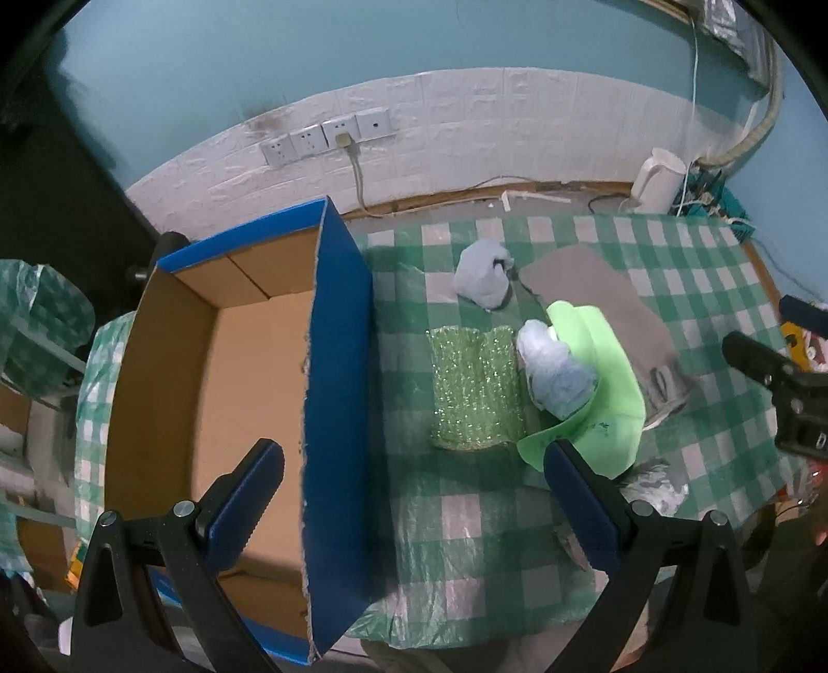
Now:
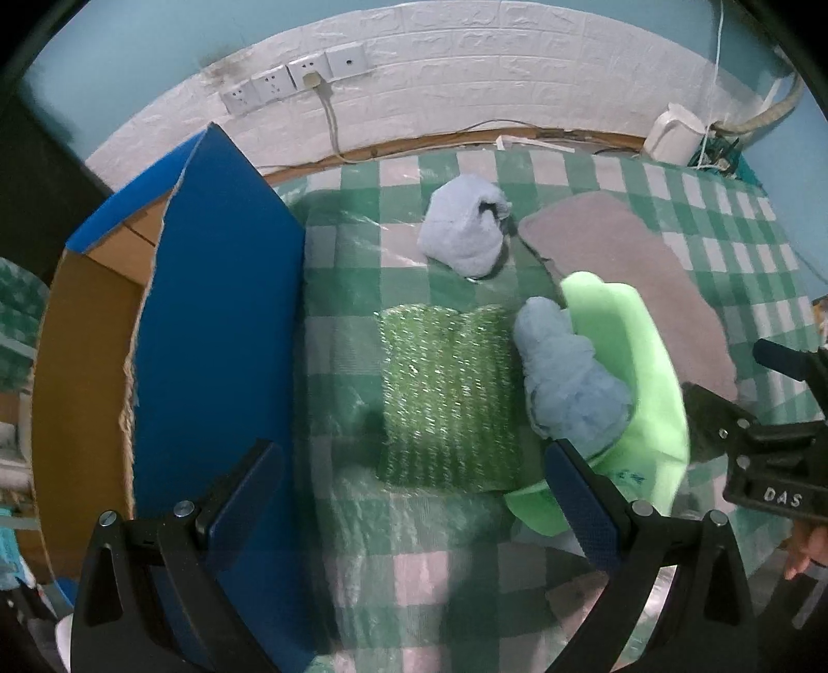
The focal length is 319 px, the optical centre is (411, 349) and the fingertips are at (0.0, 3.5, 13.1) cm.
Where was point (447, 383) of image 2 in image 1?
[475, 375]
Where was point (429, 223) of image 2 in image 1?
[460, 272]
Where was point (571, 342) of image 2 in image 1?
[554, 344]
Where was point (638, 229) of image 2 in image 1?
[605, 269]
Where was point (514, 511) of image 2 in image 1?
[524, 457]
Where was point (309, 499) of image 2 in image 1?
[381, 455]
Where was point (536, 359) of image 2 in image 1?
[532, 355]
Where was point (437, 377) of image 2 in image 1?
[469, 371]
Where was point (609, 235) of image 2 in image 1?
[583, 275]
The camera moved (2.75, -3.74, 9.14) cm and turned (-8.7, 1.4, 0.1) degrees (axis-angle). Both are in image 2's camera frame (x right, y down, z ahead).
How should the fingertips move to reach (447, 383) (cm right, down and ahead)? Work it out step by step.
Same point in image 1: (475, 375)
Lens distortion: small
With the camera's turn undone = (475, 375) rotated by (8.7, -1.4, -0.1) degrees = (467, 326)
Shift in y = 326 - 383 = -57 px
Pixels from centre = 326 - 349 = -23 px
Depth = (focal length * move down - pixels from centre * move ahead) / shift = (319 * (-3.74) - (-23) * 9.14) / (-57) = (-1193.06 - (-210.22)) / (-57) = -982.84 / (-57) = 17.2 cm
Right of the camera = (x - centre x) * depth / focal length = (447 - 411) * 17.2 / 319 = 1.9 cm
Down from the camera = (y - centre y) * depth / focal length = (383 - 349) * 17.2 / 319 = 1.8 cm
From the fingertips = (right, down, depth) - fingertips = (1.9, 1.8, 17.2) - (0.0, 3.5, 13.1) = (1.9, -1.7, 4.1) cm
Between the fingers? no
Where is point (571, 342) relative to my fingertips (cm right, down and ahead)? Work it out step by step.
Same point in image 1: (554, 344)
Lens distortion: small
With the camera's turn undone = (554, 344) rotated by (8.7, -1.4, -0.1) degrees = (547, 295)
Shift in y = 295 - 342 = -47 px
Pixels from centre = 295 - 349 = -54 px
Depth = (focal length * move down - pixels from centre * move ahead) / shift = (319 * (-3.74) - (-54) * 9.14) / (-47) = (-1193.06 - (-493.56)) / (-47) = -699.5 / (-47) = 14.9 cm
Right of the camera: about 8.2 cm
Down from the camera: about -0.3 cm
From the fingertips = (right, down, depth) - fingertips = (8.2, -0.3, 14.9) - (0.0, 3.5, 13.1) = (8.2, -3.8, 1.8) cm
Between the fingers? no
